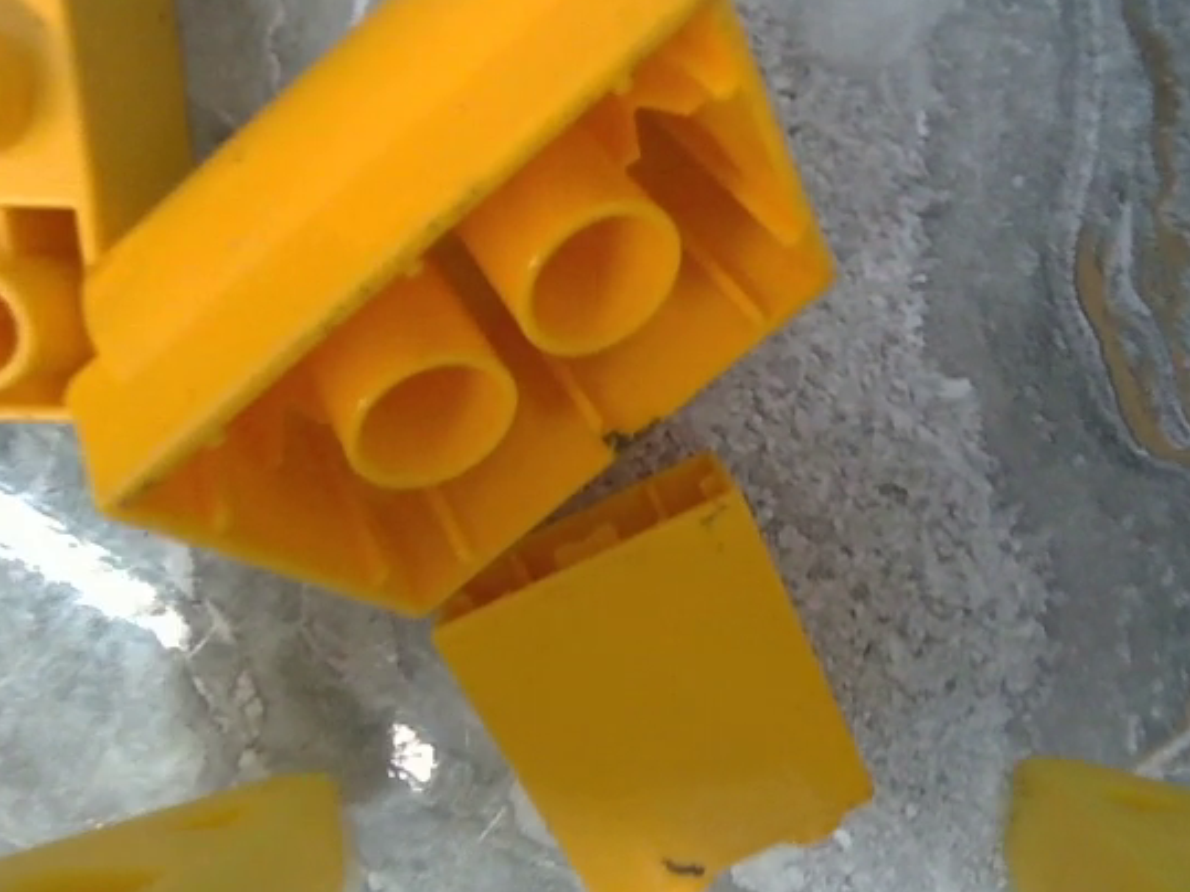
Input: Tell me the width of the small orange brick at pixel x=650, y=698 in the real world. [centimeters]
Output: Something like 3.1 centimeters.
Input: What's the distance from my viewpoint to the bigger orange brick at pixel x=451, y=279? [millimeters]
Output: It's roughly 68 millimeters from the lens.
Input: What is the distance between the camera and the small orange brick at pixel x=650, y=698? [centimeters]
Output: Its depth is about 8.4 centimeters.
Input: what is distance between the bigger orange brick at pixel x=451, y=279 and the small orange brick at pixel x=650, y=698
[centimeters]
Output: Estimated: 4.3 centimeters.
